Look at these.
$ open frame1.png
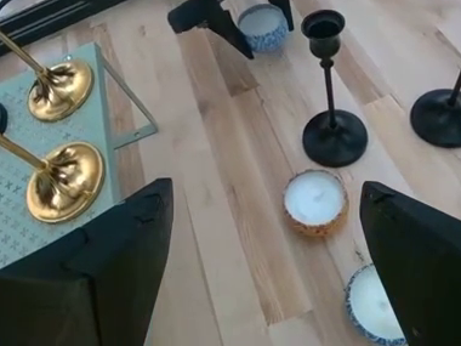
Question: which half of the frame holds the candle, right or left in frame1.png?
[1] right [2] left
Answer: [1]

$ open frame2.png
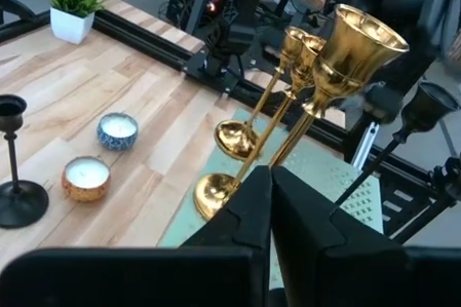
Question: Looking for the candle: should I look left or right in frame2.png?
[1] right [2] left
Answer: [2]

